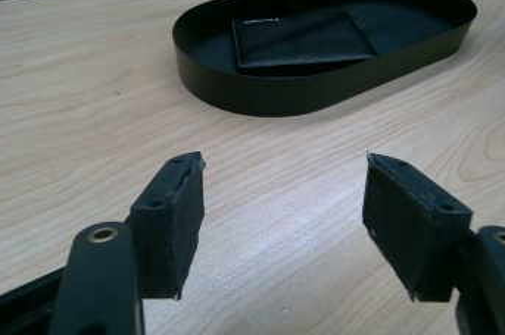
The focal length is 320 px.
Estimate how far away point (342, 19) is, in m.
0.289
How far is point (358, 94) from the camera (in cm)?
24.5
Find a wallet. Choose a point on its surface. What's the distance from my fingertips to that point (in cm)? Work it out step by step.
Where the fingertips would meet: at (280, 180), depth ≈ 11.4 cm
Wallet: at (302, 38), depth ≈ 26.3 cm
Ahead = object depth - fingertip depth = 26.3 - 11.4 = 14.9 cm
Right of the fingertips ≈ 3.1 cm
Down from the fingertips ≈ -10.7 cm
Straight-line distance = sqrt(ahead^2 + right^2 + down^2) = sqrt(14.9^2 + 3.1^2 + (-10.7)^2) = 18.6 cm
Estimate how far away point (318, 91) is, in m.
0.218
